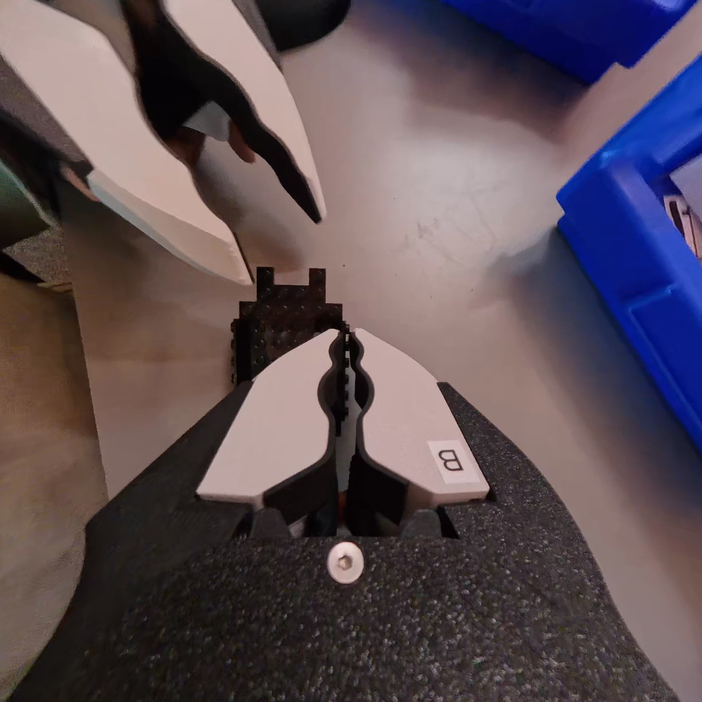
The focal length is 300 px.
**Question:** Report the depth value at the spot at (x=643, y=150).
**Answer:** The spot at (x=643, y=150) lies at roughly 5.6 inches from the camera.

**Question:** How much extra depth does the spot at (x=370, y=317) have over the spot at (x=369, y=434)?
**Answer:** The depth of the spot at (x=370, y=317) exceeds that of the spot at (x=369, y=434) by 3.5 inches.

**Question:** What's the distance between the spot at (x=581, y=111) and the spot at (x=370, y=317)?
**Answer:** Going straight from the spot at (x=581, y=111) to the spot at (x=370, y=317) covers 7.6 inches.

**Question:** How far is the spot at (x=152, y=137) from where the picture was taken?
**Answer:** The distance from the camera to the spot at (x=152, y=137) is 3.8 inches.

